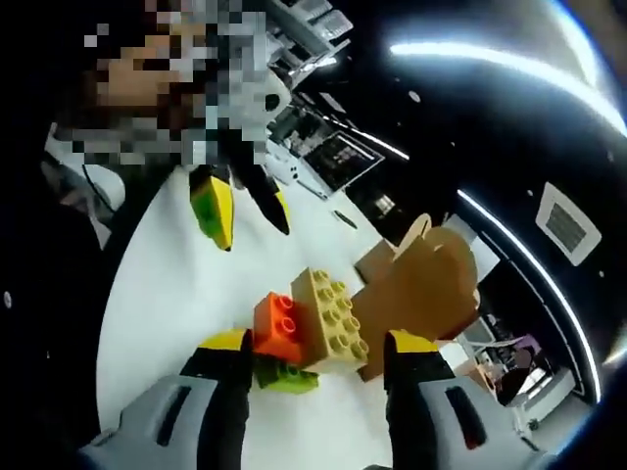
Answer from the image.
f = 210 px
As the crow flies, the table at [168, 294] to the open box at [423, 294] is 7.8 inches.
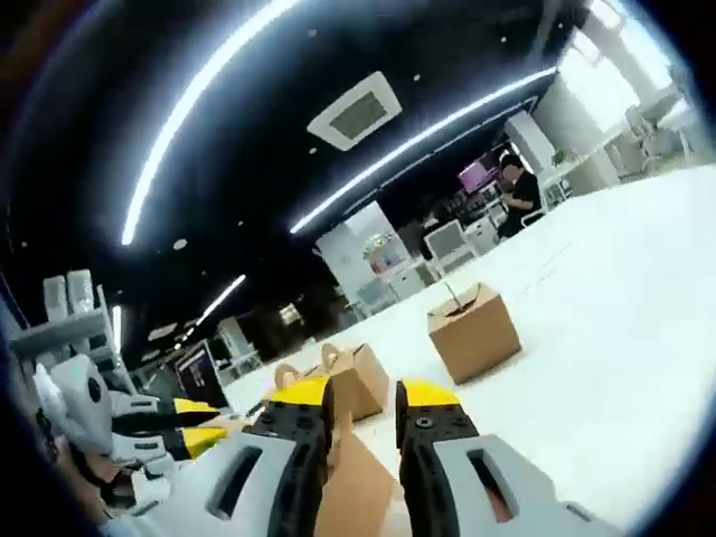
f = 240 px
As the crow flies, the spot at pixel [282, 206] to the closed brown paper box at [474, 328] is 144.5 inches.
